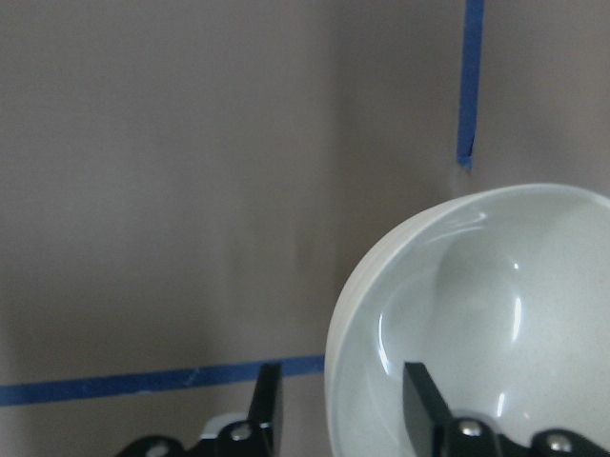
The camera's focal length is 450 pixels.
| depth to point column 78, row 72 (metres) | 0.184 |
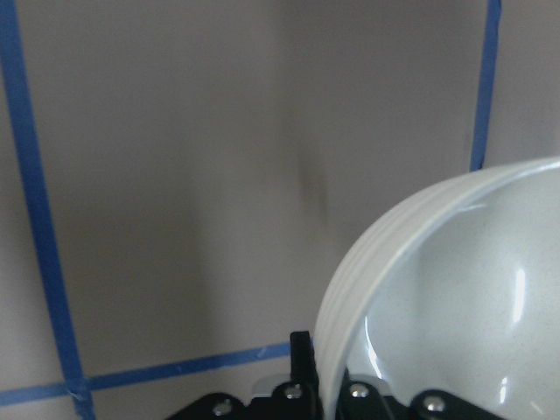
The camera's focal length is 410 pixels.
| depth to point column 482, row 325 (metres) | 0.194 |
